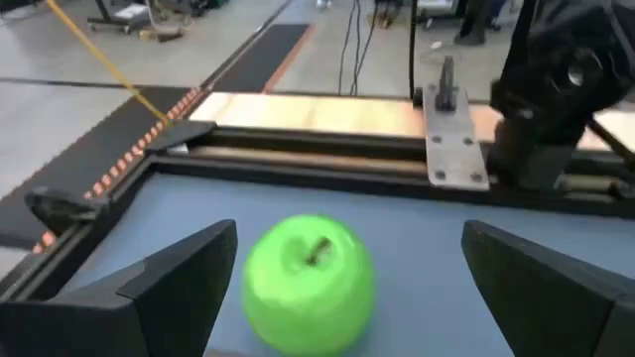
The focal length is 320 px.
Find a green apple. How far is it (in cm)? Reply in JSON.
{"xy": [310, 274], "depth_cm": 16.4}
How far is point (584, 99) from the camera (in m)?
0.203
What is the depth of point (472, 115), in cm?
34.8
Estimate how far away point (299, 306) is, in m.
0.158
